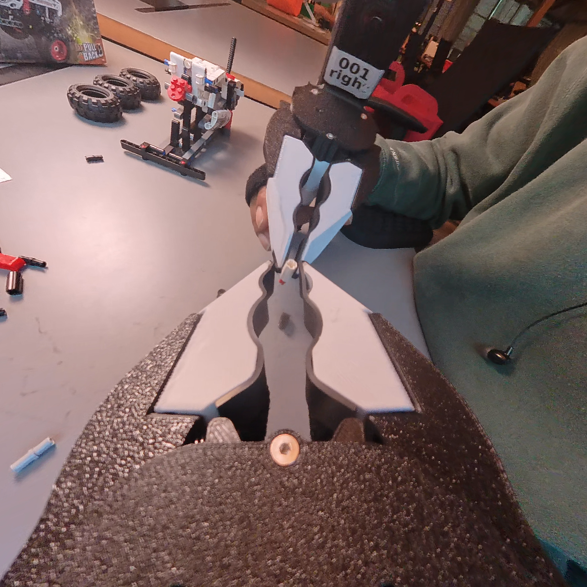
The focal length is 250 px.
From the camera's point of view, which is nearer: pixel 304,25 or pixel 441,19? That's pixel 304,25.
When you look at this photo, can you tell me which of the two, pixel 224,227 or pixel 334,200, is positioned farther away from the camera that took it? The farther one is pixel 224,227.
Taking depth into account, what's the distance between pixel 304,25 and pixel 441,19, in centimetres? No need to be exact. Approximately 400 cm.
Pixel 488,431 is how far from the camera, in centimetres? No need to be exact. Roughly 19 cm from the viewpoint.
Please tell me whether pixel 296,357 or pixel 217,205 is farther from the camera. That's pixel 217,205.
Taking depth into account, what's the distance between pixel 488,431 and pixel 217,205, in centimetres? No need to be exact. Roughly 34 cm in a straight line.
